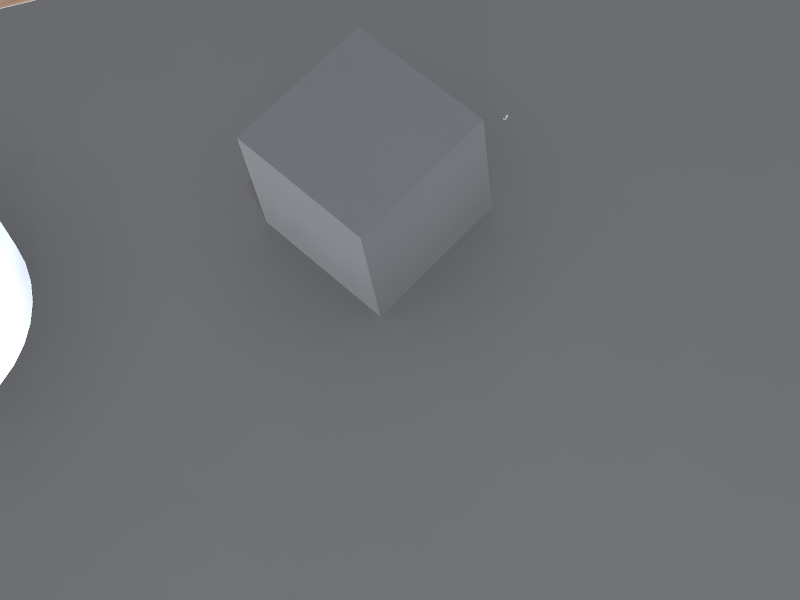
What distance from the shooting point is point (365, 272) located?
1.412 ft

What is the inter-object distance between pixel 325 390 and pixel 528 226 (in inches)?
2.91

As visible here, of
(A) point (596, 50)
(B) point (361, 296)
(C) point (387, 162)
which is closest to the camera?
(C) point (387, 162)

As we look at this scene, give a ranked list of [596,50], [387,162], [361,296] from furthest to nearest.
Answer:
[596,50]
[361,296]
[387,162]

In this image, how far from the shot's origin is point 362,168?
42.0 cm

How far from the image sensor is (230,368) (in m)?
0.449

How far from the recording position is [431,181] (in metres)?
0.422

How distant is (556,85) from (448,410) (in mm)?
107

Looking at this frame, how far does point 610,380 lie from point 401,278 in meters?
0.063

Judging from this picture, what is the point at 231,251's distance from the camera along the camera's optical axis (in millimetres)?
465

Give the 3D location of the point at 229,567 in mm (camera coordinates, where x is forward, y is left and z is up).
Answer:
(424, 44, -69)

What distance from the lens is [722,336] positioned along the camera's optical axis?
1.440ft

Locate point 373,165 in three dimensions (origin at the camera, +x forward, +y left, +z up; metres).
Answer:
(0.420, 0.007, 0.034)

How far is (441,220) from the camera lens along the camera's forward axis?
442 mm

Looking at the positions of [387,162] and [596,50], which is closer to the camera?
[387,162]

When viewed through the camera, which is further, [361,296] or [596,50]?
[596,50]

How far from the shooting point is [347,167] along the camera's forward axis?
42.0 centimetres

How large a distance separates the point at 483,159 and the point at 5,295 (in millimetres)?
134

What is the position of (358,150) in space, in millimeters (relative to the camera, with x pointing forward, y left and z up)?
(422, 11, 39)

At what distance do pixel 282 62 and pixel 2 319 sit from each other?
0.117 m

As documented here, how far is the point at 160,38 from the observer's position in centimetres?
50.1

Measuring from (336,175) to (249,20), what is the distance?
0.102 meters
